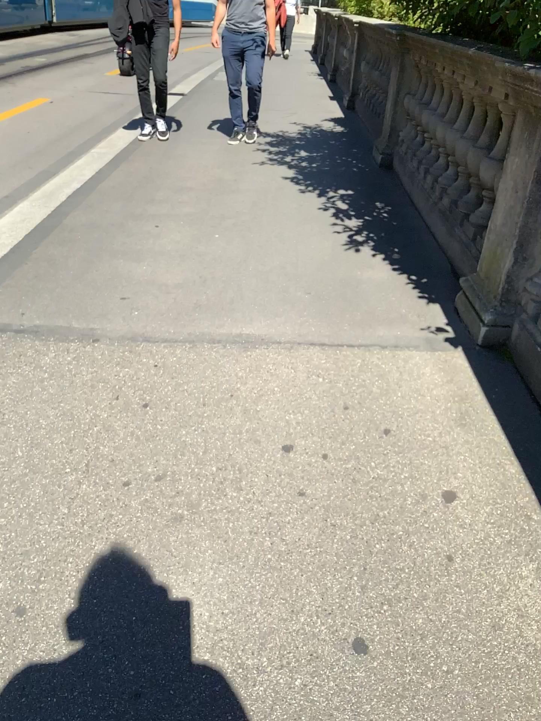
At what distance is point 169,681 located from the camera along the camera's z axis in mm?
1267

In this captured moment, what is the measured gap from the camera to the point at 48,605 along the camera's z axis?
4.65ft

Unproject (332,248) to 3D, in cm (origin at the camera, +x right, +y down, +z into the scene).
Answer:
(36, -65, 354)

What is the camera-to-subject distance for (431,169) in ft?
13.1

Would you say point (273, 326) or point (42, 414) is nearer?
point (42, 414)

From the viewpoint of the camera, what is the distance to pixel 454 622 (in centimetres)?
141

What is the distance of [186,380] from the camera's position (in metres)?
2.28

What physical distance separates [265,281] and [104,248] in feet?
3.37

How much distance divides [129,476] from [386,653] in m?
0.88

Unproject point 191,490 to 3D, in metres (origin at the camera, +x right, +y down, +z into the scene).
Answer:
(-0.24, 0.39, 1.77)

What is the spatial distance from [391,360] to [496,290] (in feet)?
1.78

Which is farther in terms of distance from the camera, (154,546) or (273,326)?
(273,326)

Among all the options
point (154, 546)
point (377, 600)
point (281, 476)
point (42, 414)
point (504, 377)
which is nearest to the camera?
point (377, 600)

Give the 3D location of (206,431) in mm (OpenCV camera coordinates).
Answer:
(-221, 243, 2012)

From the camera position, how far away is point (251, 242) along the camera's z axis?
3.59 meters

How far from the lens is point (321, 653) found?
1333 mm

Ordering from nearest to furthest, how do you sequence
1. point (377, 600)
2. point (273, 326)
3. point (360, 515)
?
1. point (377, 600)
2. point (360, 515)
3. point (273, 326)

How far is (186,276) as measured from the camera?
10.2 feet

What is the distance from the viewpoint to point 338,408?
2158 mm

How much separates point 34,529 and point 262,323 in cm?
136

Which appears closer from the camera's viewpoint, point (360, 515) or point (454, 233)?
point (360, 515)

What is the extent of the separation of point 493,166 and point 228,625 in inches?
104

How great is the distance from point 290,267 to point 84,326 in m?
1.19
